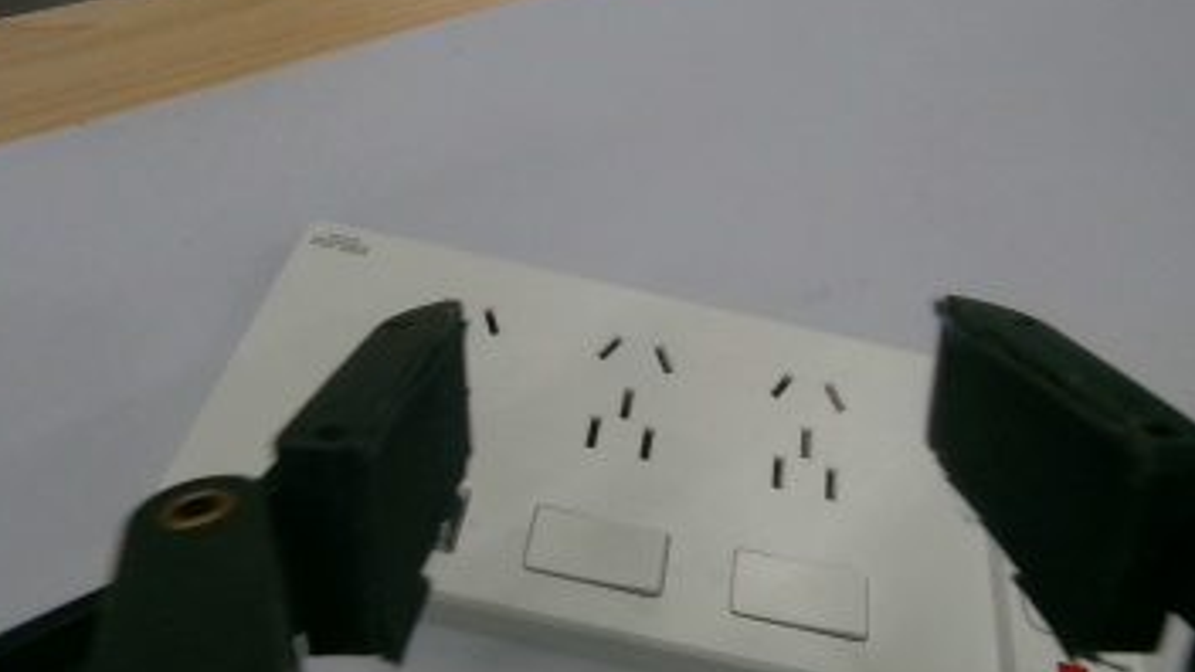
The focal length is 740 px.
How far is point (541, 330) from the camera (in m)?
0.185
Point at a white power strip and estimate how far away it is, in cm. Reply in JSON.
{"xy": [718, 534], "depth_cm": 16.2}
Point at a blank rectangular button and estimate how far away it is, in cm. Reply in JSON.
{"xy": [592, 551], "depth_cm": 15.6}
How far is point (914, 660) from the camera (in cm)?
15.2
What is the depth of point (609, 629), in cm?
14.9
